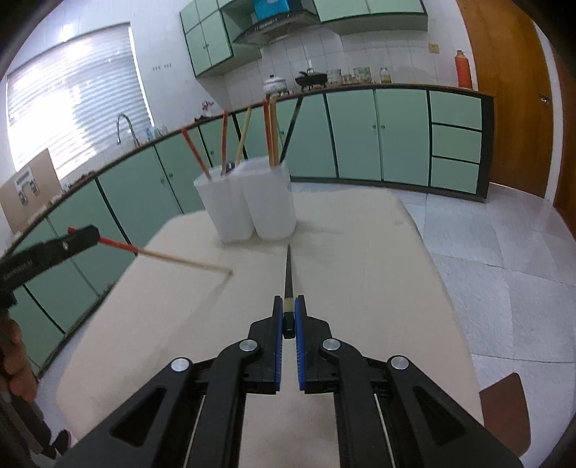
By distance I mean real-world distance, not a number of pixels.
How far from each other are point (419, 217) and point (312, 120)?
3.463 ft

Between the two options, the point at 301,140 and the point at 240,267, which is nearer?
the point at 240,267

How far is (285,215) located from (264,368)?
11.36 inches

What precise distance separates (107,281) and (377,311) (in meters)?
1.676

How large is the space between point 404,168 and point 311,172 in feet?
2.601

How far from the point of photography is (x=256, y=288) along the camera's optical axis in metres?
0.286

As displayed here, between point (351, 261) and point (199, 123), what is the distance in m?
1.838

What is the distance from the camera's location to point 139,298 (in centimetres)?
31.6

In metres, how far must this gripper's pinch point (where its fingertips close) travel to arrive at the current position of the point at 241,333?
0.132

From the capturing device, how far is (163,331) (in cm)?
25.0

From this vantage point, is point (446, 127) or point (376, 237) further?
point (446, 127)

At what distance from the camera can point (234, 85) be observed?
2.159 m

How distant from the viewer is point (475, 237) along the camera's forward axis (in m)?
0.915

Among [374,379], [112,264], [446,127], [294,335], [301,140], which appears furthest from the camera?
[301,140]

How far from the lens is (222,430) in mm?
40

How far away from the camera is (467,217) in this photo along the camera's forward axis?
1.057 meters

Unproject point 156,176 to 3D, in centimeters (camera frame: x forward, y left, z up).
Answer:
(133.7, 94.8, 49.6)

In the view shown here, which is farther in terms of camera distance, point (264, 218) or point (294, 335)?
point (264, 218)

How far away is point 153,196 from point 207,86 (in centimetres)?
165.0

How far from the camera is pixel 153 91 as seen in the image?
58.85 inches

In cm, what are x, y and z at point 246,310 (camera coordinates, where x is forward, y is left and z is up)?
(25.8, 5.1, -8.0)

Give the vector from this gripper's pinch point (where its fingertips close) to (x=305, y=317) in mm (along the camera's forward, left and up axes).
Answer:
(-28, -7, 2)

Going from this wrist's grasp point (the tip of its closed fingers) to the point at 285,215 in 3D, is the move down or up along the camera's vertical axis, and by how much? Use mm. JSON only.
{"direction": "up", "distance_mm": 82}

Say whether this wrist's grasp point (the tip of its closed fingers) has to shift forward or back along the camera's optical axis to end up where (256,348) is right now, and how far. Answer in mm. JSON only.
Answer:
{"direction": "back", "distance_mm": 53}

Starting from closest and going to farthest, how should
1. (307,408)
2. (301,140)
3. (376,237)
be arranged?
(307,408), (376,237), (301,140)

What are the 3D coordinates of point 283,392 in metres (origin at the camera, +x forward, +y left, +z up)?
(0.168, 0.005, -0.133)

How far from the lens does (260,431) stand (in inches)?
5.44
